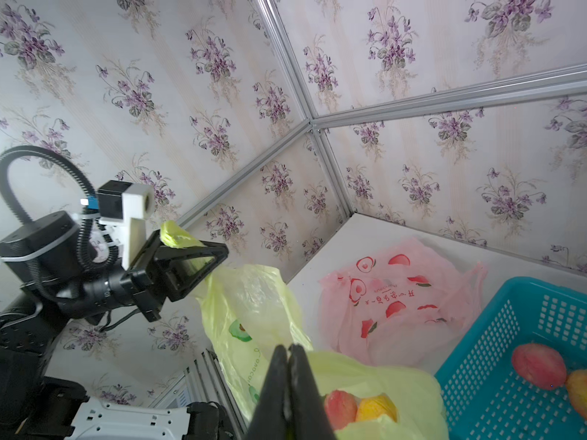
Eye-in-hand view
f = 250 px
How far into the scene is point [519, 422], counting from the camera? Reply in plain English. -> Roughly 41.2 cm.
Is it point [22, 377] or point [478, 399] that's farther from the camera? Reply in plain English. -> point [478, 399]
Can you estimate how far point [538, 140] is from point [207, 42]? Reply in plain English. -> About 78.2 cm, straight-line.
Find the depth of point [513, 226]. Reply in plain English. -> Approximately 61.2 cm.
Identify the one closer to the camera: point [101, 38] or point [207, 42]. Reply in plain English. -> Point [101, 38] is in front.
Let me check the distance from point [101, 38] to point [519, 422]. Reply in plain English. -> Best guess: 105.9 cm.
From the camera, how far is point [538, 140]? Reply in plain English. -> 48.7 cm, roughly.
